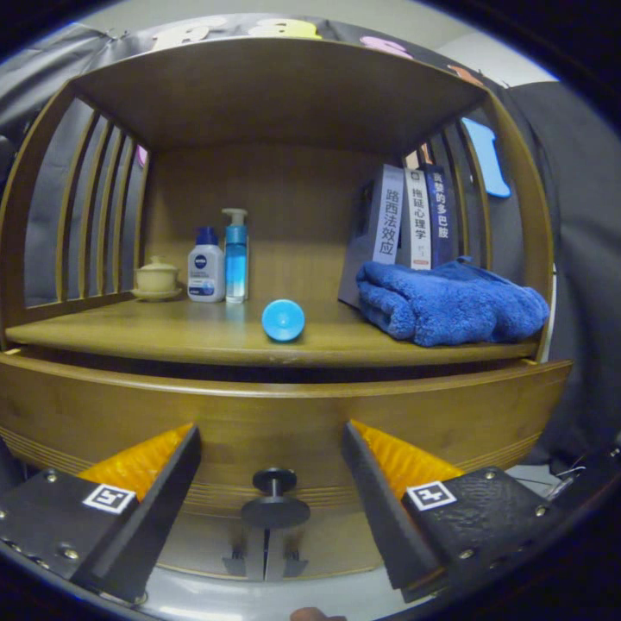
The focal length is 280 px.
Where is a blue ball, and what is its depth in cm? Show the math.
Position in the image: (284, 320)
Edge pixels: (261, 321), (305, 321)
Size in the image = 305 − 261 = 44 px
Real size ≈ 3.2 cm
Depth = focal length × real size ÷ size in the image = 280 × 3.2 ÷ 44 = 20.4 cm
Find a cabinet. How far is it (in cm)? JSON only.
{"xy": [269, 260], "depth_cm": 52.7}
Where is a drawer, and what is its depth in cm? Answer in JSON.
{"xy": [269, 415], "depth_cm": 14.1}
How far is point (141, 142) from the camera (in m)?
0.397
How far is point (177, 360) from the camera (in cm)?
18.9
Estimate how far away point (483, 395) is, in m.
0.149
